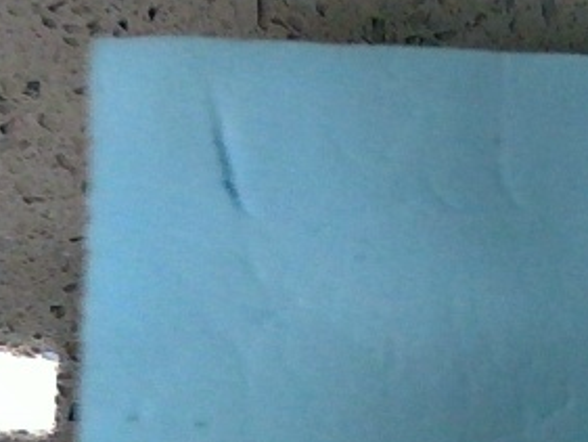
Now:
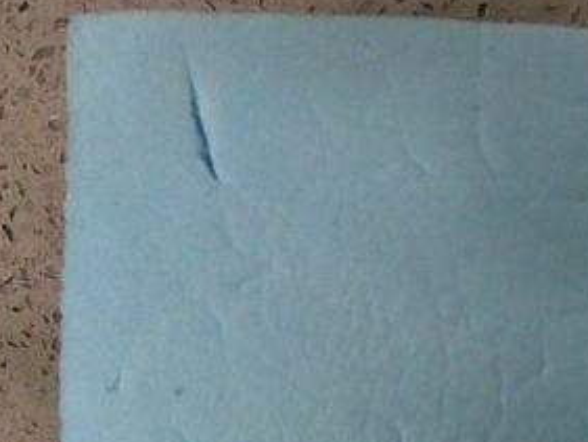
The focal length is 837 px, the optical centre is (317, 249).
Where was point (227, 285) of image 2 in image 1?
moved
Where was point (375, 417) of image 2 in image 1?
moved
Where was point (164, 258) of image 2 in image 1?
moved
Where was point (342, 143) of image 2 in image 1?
moved
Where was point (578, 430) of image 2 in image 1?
moved
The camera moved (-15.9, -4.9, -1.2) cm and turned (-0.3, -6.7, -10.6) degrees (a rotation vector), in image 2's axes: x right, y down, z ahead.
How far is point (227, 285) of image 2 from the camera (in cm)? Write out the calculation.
Same point in image 1: it moved, so can't triangulate
Depth ≈ 6.0 cm
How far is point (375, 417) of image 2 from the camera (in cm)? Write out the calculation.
Same point in image 1: it moved, so can't triangulate
Depth ≈ 5.9 cm
